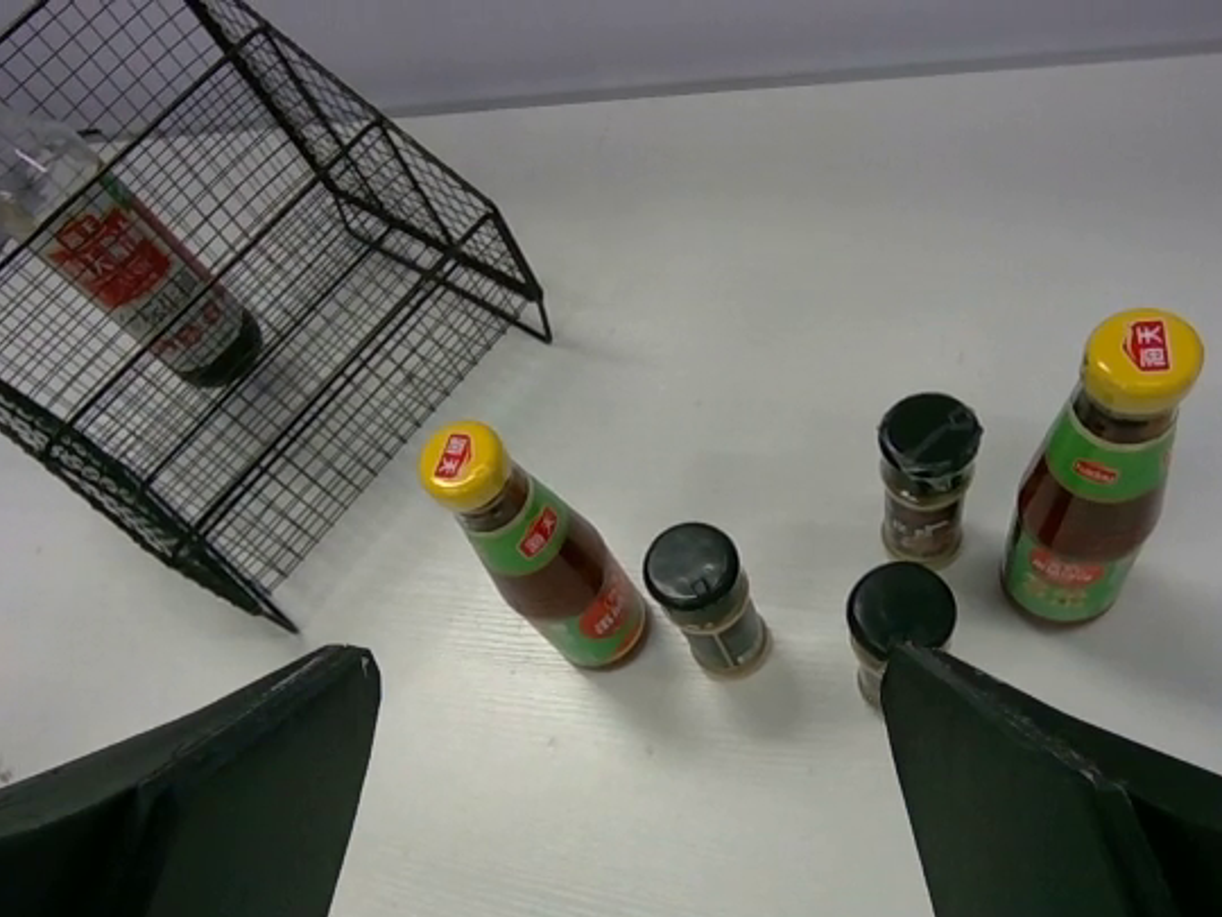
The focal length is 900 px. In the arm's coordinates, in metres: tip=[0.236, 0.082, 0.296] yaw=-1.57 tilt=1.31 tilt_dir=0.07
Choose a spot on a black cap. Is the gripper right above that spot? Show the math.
Black cap: pixel (901, 605)
Spot straight below the gripper: (803, 860)
Error right in the picture ≈ 0.054 m
Error up in the picture ≈ 0.080 m
Picture right, in the arm's axes = (cos(yaw), sin(yaw)) = (cos(-1.57), sin(-1.57)) = (0.001, -1.000)
Picture up, in the arm's axes = (-sin(yaw), cos(yaw)) = (1.000, 0.001)
Move = error right × picture right + error up × picture up = 0.054 × (0.001, -1.000) + 0.080 × (1.000, 0.001) = (0.080, -0.054) m
Goal = tip + move = (0.236, 0.082) + (0.080, -0.054) = (0.316, 0.028) m
Length of the move = √(0.080² + (-0.054)²) = 0.097 m
Lined up (within 0.02 m)? 0.097 ≥ 0.02, so no
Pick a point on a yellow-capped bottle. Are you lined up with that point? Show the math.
Yellow-capped bottle: pixel (555, 571)
Spot straight below the gripper: (803, 860)
Error right in the picture ≈ -0.084 m
Error up in the picture ≈ 0.106 m
Picture right, in the arm's axes = (cos(yaw), sin(yaw)) = (cos(-1.57), sin(-1.57)) = (0.001, -1.000)
Picture up, in the arm's axes = (-sin(yaw), cos(yaw)) = (1.000, 0.001)
Move = error right × picture right + error up × picture up = -0.084 × (0.001, -1.000) + 0.106 × (1.000, 0.001) = (0.106, 0.084) m
Goal = tip + move = (0.236, 0.082) + (0.106, 0.084) = (0.342, 0.166) m
Length of the move = √(0.106² + 0.084²) = 0.135 m
Lined up (within 0.02 m)? 0.135 ≥ 0.02, so no
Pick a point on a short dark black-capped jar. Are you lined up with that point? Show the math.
Short dark black-capped jar: pixel (695, 578)
Spot straight below the gripper: (803, 860)
Error right in the picture ≈ -0.025 m
Error up in the picture ≈ 0.100 m
Picture right, in the arm's axes = (cos(yaw), sin(yaw)) = (cos(-1.57), sin(-1.57)) = (0.001, -1.000)
Picture up, in the arm's axes = (-sin(yaw), cos(yaw)) = (1.000, 0.001)
Move = error right × picture right + error up × picture up = -0.025 × (0.001, -1.000) + 0.100 × (1.000, 0.001) = (0.100, 0.025) m
Goal = tip + move = (0.236, 0.082) + (0.100, 0.025) = (0.336, 0.107) m
Length of the move = √(0.100² + 0.025²) = 0.103 m
Lined up (within 0.02 m)? 0.103 ≥ 0.02, so no
